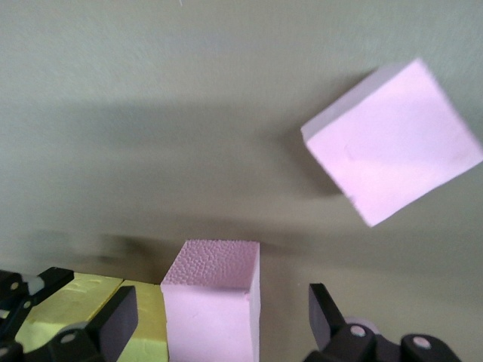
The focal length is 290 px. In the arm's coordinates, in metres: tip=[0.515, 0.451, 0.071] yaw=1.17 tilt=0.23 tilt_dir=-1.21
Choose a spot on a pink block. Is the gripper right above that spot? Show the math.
Pink block: pixel (391, 141)
Spot straight below the gripper: (243, 234)
Offset right in the picture: about 0.081 m
Offset up in the picture: about 0.082 m
Picture right, in the arm's axes = (cos(yaw), sin(yaw)) = (cos(1.17), sin(1.17)) = (0.390, 0.921)
Picture up, in the arm's axes = (-sin(yaw), cos(yaw)) = (-0.921, 0.390)
Move = offset right * picture right + offset up * picture up = 0.081 * (0.390, 0.921) + 0.082 * (-0.921, 0.390) = (-0.044, 0.107) m
Goal = tip + move = (0.515, 0.451) + (-0.044, 0.107) = (0.471, 0.558) m
Distance to move = sqrt((-0.044)^2 + 0.107^2) = 0.116 m
Lined up (within 0.02 m)? 0.116 >= 0.02, so no
